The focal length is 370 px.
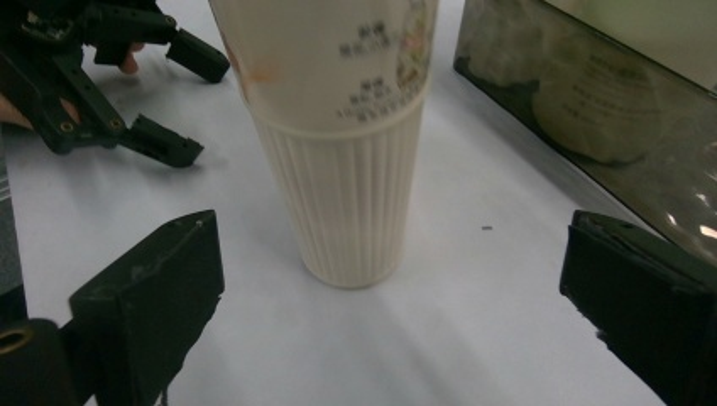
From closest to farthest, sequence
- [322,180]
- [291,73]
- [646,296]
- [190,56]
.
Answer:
[646,296], [291,73], [322,180], [190,56]

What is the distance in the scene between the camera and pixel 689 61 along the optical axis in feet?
0.520

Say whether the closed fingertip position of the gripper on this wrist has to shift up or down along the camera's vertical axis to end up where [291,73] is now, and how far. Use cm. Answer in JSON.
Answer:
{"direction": "up", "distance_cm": 3.8}

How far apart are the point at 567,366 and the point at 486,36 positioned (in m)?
0.195

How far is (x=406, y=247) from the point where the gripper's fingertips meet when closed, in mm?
93

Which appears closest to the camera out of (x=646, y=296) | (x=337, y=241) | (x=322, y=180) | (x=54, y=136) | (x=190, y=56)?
(x=646, y=296)

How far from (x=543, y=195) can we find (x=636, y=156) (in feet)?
0.159

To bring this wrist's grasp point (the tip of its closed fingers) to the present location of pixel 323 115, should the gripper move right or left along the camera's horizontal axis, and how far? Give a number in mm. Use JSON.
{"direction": "left", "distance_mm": 18}

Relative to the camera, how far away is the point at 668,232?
0.630 feet

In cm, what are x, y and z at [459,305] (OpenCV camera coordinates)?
(5.1, 5.1, 18.3)

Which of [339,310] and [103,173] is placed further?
[103,173]

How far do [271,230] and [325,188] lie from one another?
0.094 meters

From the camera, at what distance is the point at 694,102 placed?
6.07 inches

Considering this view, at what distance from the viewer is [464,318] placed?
0.590 feet

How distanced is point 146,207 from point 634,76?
27.0 centimetres

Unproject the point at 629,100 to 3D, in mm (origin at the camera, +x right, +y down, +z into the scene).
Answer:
(132, -49, 177)

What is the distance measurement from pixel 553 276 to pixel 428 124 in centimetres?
12.3

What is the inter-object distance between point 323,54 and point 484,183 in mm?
162

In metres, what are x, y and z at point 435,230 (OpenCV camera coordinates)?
(0.043, 0.016, 0.206)

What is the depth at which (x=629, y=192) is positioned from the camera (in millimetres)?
200

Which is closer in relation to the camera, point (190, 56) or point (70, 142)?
point (70, 142)

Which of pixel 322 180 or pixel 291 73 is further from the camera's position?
pixel 322 180

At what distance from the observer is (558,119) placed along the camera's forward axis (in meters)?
0.218

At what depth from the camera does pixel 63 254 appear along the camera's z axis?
0.679 feet

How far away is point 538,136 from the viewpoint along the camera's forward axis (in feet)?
0.784

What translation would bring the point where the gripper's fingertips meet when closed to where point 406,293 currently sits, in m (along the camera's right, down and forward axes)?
(0.016, 0.040, 0.075)

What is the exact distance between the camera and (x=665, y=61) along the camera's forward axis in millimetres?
164
